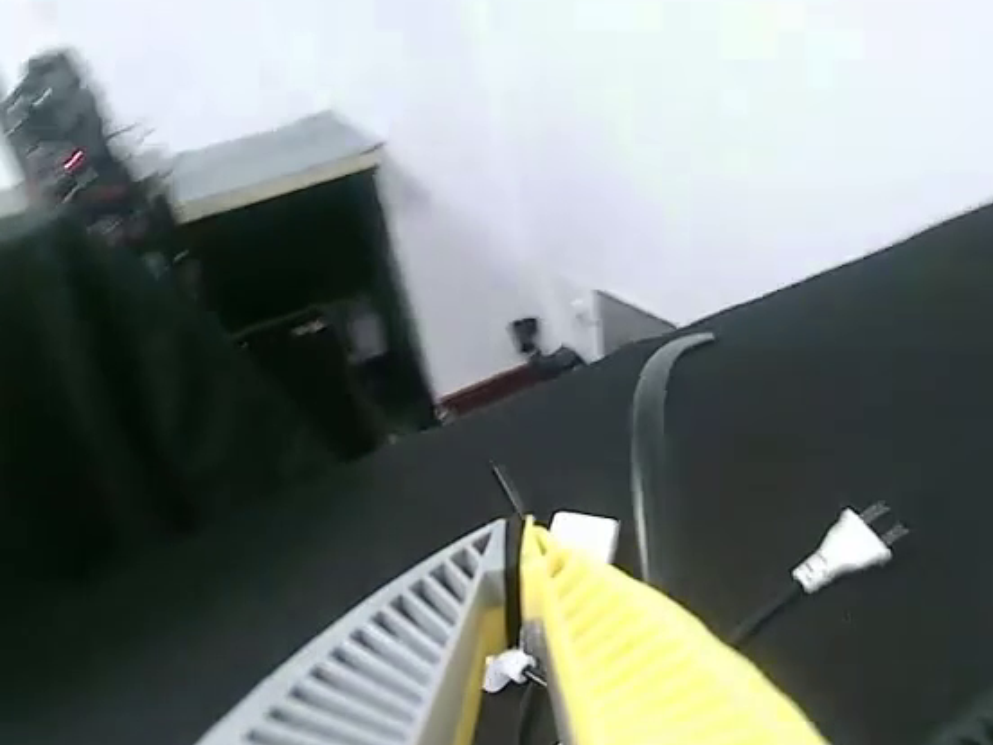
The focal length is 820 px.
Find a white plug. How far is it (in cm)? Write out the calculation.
Position in the image: (853, 547)
Opposite edges: (825, 534), (865, 568)
Apparent size = sqrt((865 - 825)^2 + (568 - 534)^2) = 52 px
True size ≈ 2.3 cm
Depth = focal length * true size / apparent size = 820 * 2.3 / 52 = 36.3 cm
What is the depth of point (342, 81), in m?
1.399
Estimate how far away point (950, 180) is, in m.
0.762
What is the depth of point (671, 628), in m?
0.095
